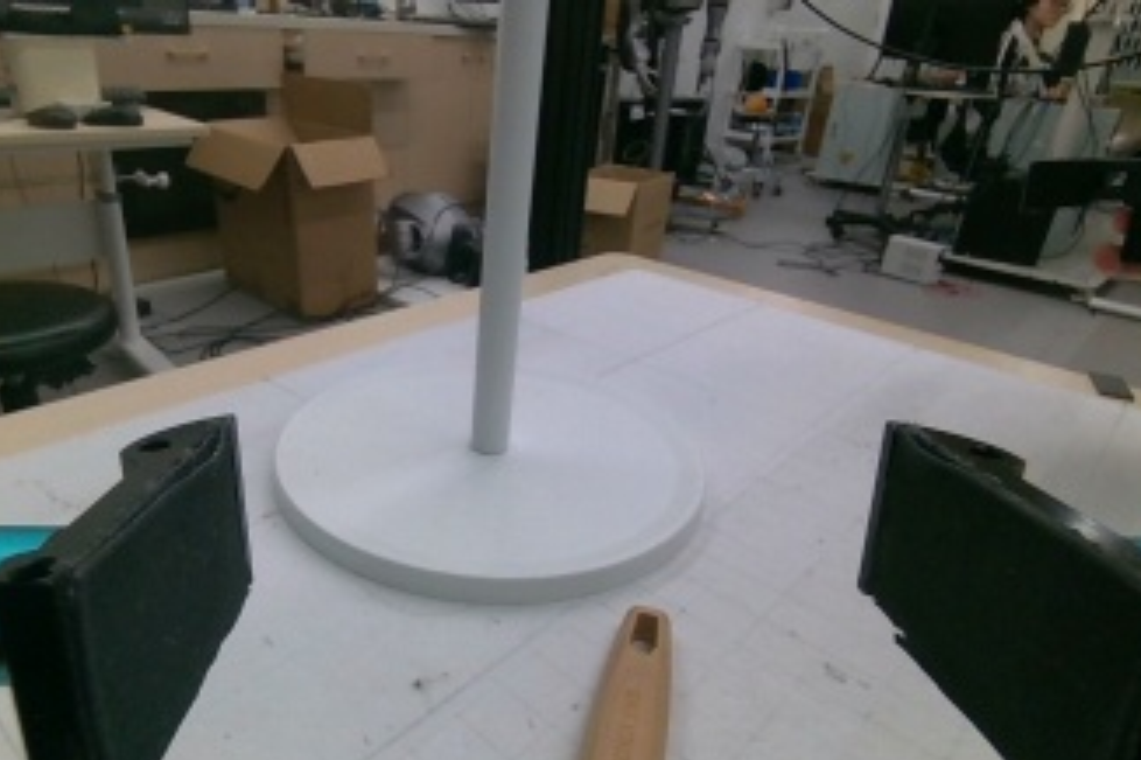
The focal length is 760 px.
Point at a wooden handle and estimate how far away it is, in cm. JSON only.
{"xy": [624, 730], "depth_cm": 22.4}
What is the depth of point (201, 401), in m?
0.433
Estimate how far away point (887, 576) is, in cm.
9.3
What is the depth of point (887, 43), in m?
3.289
